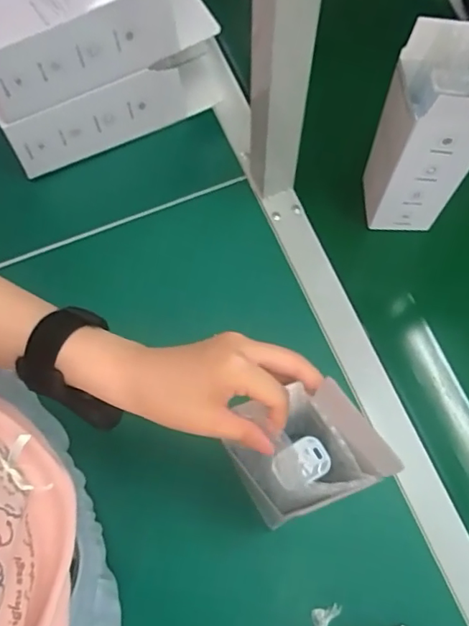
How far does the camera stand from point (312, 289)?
2.035 feet

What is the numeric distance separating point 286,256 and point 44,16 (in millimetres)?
314

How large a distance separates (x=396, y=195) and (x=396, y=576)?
380mm

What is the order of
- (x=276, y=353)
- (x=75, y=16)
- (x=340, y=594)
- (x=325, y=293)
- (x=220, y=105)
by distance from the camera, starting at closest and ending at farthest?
(x=276, y=353) < (x=340, y=594) < (x=75, y=16) < (x=325, y=293) < (x=220, y=105)

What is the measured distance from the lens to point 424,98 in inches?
20.06

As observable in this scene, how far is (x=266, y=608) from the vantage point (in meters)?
0.471

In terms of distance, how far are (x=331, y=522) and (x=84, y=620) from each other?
23.6 centimetres

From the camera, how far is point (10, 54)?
1.738 ft

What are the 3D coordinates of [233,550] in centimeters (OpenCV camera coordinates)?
(0.0, 23.3, 49.3)

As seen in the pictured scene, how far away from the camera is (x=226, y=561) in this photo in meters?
0.489

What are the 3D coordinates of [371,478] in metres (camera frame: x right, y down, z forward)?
(0.089, 0.108, 0.326)

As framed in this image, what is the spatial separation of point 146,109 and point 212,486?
0.417m

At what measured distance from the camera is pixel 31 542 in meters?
0.315

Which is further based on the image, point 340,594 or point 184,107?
point 184,107

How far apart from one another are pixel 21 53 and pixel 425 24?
354 mm

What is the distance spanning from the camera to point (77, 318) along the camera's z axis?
35.8 centimetres

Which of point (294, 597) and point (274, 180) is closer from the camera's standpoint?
point (294, 597)

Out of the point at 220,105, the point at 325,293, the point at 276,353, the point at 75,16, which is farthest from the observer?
the point at 220,105

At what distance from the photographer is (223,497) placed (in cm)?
50.2

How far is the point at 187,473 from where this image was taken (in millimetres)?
503

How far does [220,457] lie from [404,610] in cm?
22.5

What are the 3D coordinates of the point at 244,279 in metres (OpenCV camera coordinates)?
(0.015, -0.033, 0.642)

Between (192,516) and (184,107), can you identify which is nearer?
(192,516)
